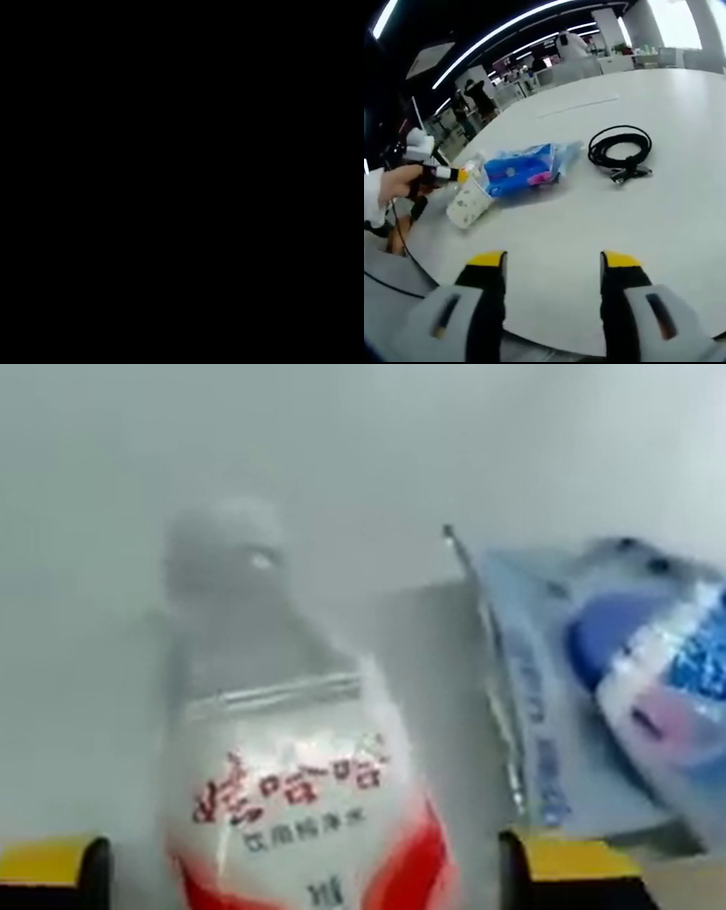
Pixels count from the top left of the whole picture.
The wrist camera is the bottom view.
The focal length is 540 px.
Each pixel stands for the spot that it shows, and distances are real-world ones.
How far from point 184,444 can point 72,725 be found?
0.403ft

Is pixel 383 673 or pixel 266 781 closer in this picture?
pixel 266 781

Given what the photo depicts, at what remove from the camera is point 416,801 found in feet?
0.306

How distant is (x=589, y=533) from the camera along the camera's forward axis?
24.1 cm

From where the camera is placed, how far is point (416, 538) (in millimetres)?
204

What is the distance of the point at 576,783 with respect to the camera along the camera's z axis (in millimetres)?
154

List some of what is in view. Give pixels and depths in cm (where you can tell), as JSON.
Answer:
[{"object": "flat pale blue pack", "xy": [523, 725], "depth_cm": 15.1}, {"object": "clear water bottle", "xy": [301, 811]}, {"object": "blue tissue pack", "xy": [706, 686]}]

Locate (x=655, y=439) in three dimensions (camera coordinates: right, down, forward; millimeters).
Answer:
(219, -138, 336)

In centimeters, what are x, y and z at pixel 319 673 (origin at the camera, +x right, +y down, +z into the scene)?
(-0.8, 0.7, 10.1)

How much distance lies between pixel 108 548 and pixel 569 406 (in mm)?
294

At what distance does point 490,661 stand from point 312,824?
0.307 feet

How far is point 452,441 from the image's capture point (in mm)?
248

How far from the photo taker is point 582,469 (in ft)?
0.892

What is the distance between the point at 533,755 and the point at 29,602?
159 millimetres

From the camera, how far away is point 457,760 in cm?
16.0

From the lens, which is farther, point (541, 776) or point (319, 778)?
point (541, 776)

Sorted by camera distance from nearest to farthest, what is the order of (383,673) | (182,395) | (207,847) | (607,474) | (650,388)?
(207,847), (383,673), (182,395), (607,474), (650,388)

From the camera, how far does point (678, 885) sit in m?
0.113
